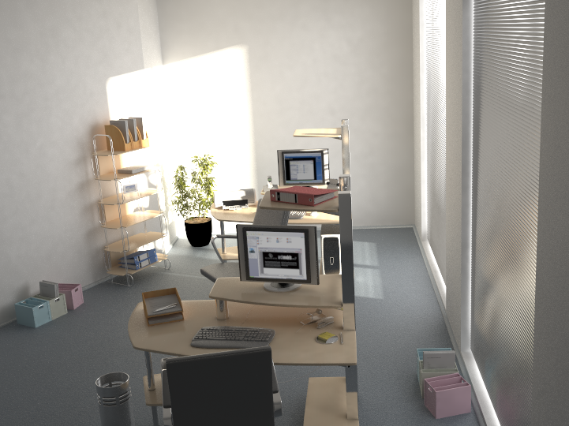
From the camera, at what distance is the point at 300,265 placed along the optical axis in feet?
14.2

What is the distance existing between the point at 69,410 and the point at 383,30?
548 cm

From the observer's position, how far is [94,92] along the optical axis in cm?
714

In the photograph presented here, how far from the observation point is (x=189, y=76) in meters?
8.50

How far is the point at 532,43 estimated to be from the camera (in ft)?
10.4

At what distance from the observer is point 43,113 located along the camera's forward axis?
21.8ft

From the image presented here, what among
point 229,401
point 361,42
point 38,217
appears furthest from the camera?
point 361,42

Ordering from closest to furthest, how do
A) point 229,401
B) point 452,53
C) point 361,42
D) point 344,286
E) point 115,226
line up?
point 229,401 < point 344,286 < point 452,53 < point 115,226 < point 361,42

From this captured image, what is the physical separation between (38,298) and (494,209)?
4.33 metres

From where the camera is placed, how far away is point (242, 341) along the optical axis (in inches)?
159

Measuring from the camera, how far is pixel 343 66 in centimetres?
831

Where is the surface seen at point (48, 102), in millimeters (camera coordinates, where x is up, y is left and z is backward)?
(1049, 2231, -6677)

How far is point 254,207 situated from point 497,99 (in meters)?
3.58

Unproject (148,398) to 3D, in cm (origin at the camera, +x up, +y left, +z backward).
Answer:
(-117, 85, -442)

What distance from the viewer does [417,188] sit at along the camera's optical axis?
820cm

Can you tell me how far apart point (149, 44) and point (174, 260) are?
97.1 inches

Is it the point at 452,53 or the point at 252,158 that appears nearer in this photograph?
the point at 452,53

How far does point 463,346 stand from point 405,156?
3.70m

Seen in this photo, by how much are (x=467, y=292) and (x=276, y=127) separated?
4062 millimetres

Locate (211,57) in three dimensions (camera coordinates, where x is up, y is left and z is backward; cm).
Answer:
(187, 87, -842)

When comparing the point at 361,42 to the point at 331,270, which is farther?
the point at 361,42

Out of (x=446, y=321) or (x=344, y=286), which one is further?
(x=446, y=321)

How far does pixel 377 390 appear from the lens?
488cm
